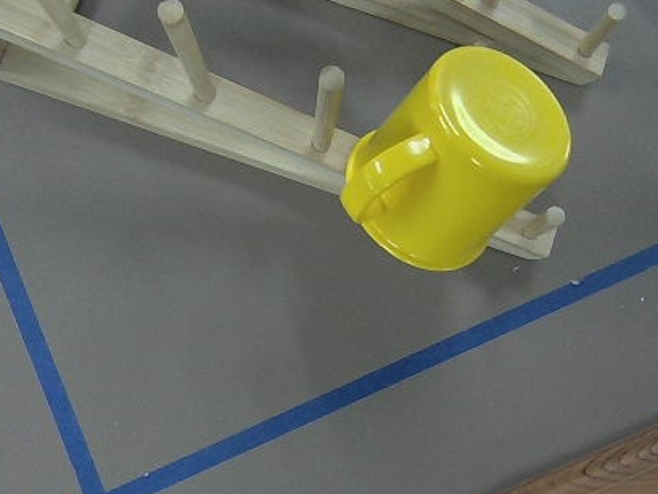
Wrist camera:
[request] where is the yellow cup relative to the camera? answer as x, y, z in mm, using x right, y down, z forward.
[reply] (54, -37, 278)
